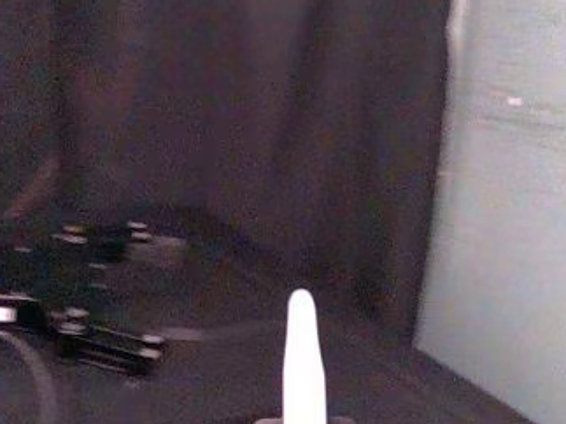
Which is closer to the camera if you compare pixel (542, 109) and pixel (20, 386)? Pixel (20, 386).
Which is closer to the camera if you compare pixel (461, 100) and pixel (111, 388)? Pixel (111, 388).
Which is closer to the camera if you compare pixel (512, 125) and pixel (32, 272)? Pixel (32, 272).
